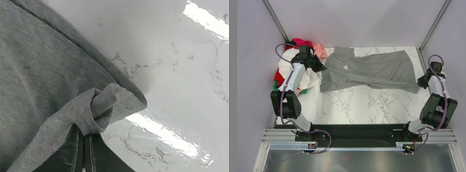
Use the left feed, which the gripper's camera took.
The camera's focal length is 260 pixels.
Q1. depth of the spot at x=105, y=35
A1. 21.4cm

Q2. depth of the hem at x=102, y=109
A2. 15.4cm

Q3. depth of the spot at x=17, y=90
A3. 24.7cm

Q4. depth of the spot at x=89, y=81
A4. 22.8cm

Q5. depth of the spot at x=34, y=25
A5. 22.0cm

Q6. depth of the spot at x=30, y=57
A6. 23.2cm

